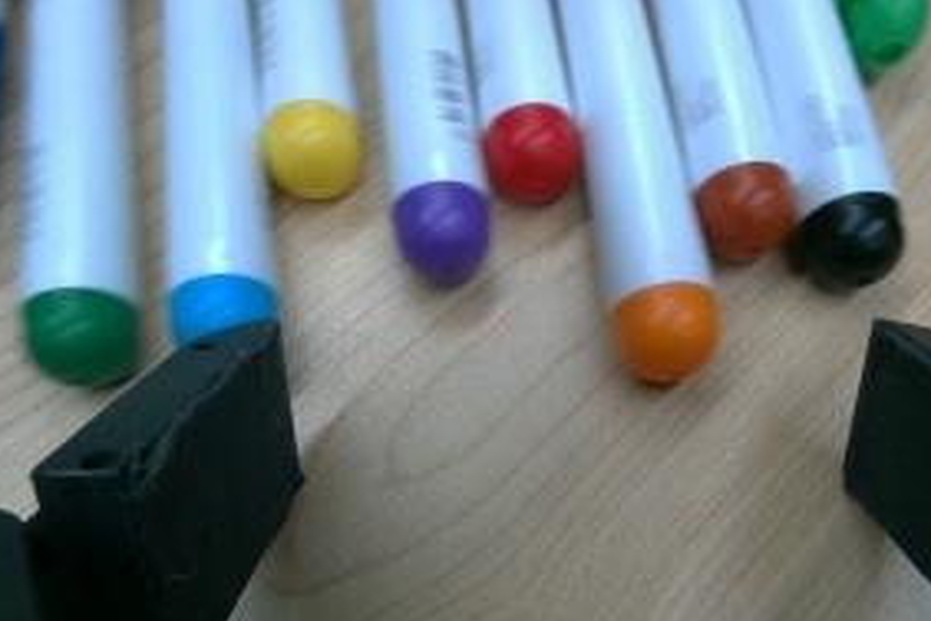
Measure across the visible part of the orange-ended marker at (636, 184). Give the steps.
Physical size: about 1.4 cm
Opposite edges: (588, 194), (682, 175)
Apparent size = sqrt((682 - 588)^2 + (194 - 175)^2) = 96 px
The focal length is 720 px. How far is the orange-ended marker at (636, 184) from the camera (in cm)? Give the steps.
Depth = focal length * physical size / apparent size = 720 * 1.4 / 96 = 10.5 cm
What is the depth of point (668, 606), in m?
0.094
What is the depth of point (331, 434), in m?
0.103
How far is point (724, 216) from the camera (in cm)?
10.6
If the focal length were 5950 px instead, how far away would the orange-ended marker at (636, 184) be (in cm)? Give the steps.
Depth = focal length * physical size / apparent size = 5950 * 1.4 / 96 = 86.8 cm
